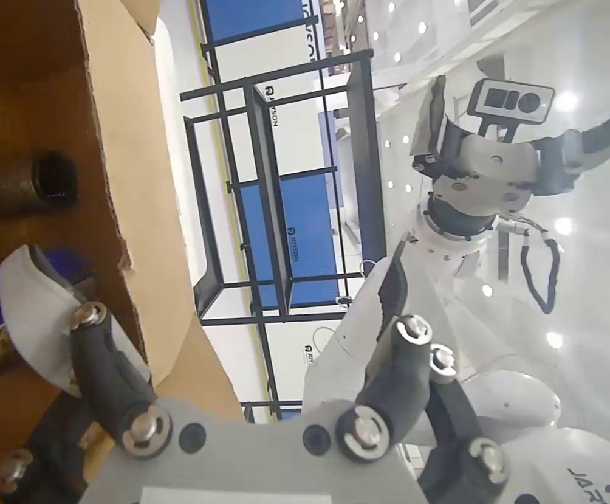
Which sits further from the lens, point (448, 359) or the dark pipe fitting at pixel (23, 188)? dark pipe fitting at pixel (23, 188)
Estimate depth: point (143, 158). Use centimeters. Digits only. 13.8
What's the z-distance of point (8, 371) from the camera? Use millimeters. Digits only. 166
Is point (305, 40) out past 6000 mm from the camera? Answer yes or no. no
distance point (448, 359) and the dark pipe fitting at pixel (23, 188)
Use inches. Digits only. 9.8
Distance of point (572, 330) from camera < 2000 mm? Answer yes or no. no
